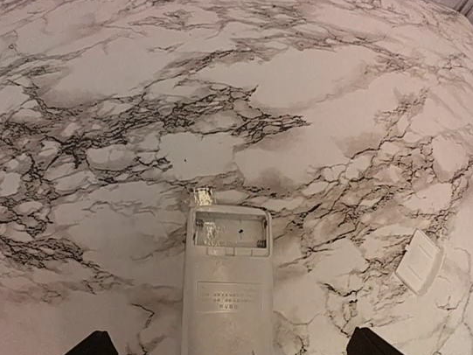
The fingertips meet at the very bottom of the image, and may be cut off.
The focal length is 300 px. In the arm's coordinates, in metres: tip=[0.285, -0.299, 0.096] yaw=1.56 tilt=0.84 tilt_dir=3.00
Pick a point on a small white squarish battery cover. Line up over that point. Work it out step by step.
Small white squarish battery cover: pixel (418, 269)
Spot straight below the gripper: (215, 338)
Error right in the picture ≈ 0.164 m
Error up in the picture ≈ 0.036 m
Picture right, in the arm's axes = (cos(yaw), sin(yaw)) = (cos(1.56), sin(1.56)) = (0.011, 1.000)
Picture up, in the arm's axes = (-sin(yaw), cos(yaw)) = (-1.000, 0.011)
Move = error right × picture right + error up × picture up = 0.164 × (0.011, 1.000) + 0.036 × (-1.000, 0.011) = (-0.034, 0.164) m
New position = tip + move = (0.285, -0.299) + (-0.034, 0.164) = (0.251, -0.135) m
Length of the move = √((-0.034)² + 0.164²) = 0.167 m
Lined up before the move (within 0.02 m)? 0.167 ≥ 0.02, so no
